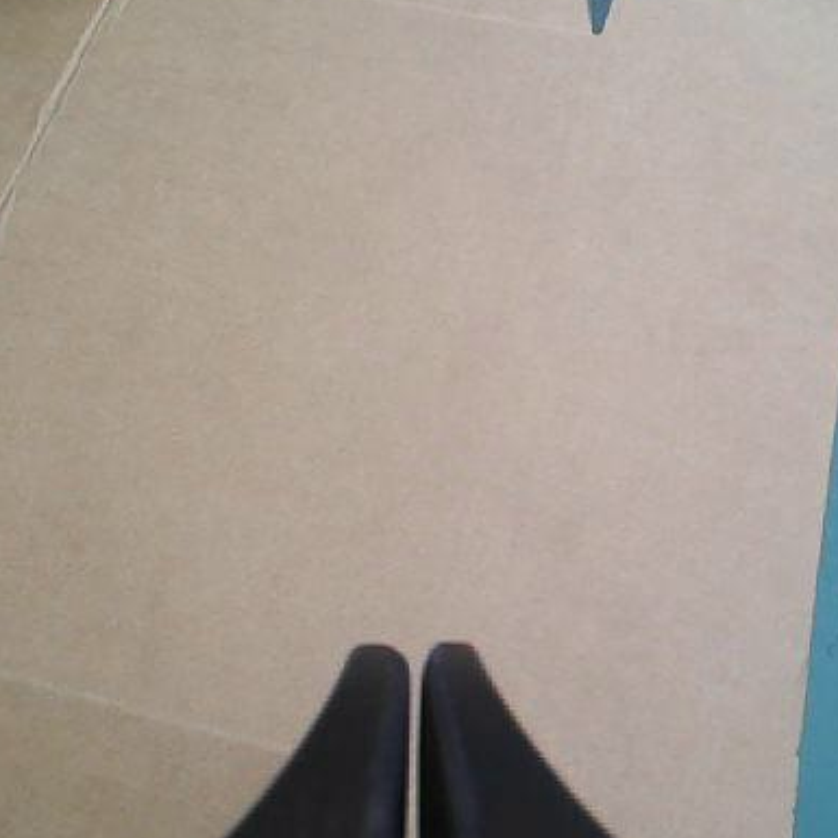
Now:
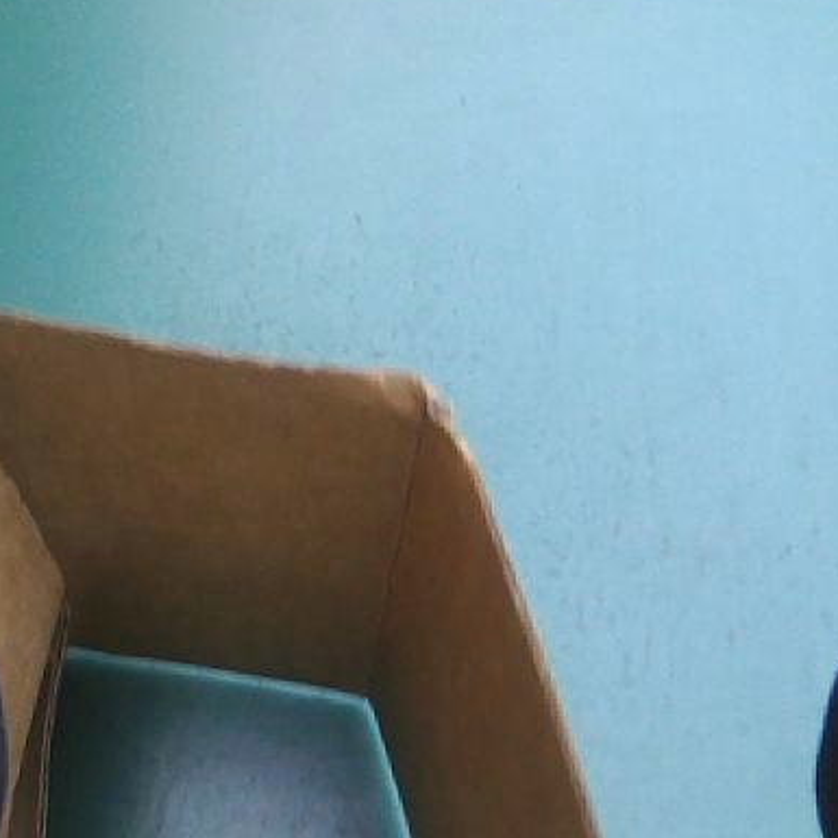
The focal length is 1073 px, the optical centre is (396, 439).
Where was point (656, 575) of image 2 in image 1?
out of view
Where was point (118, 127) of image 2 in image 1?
out of view
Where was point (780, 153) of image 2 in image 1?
out of view
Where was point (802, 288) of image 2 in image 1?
out of view
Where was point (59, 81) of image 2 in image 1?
out of view
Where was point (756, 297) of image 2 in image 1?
out of view
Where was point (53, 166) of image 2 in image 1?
out of view
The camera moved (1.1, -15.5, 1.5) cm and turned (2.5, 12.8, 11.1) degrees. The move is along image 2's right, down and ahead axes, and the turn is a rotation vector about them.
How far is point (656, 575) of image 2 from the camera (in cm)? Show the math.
Same point in image 1: out of view, so can't triangulate
Depth ≈ 39.8 cm
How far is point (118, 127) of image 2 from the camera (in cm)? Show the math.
Same point in image 1: out of view, so can't triangulate
Depth ≈ 47.0 cm
